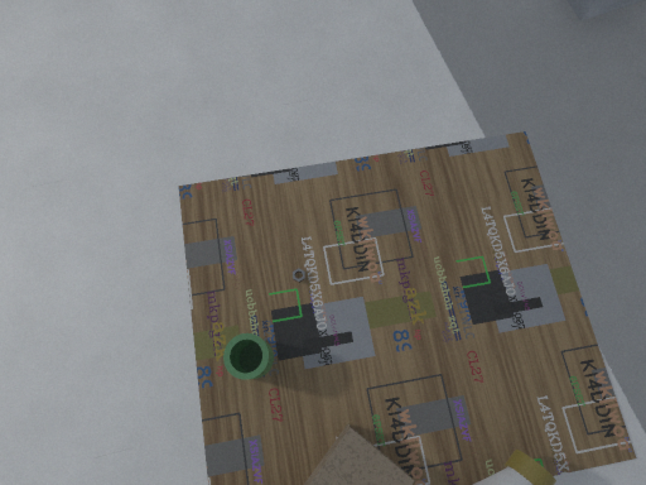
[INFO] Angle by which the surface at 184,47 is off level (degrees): 0 deg
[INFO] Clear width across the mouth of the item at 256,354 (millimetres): 23 millimetres
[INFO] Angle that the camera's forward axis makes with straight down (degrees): 16 deg
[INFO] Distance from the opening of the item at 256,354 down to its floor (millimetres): 40 millimetres
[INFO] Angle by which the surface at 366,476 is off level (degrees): 0 deg
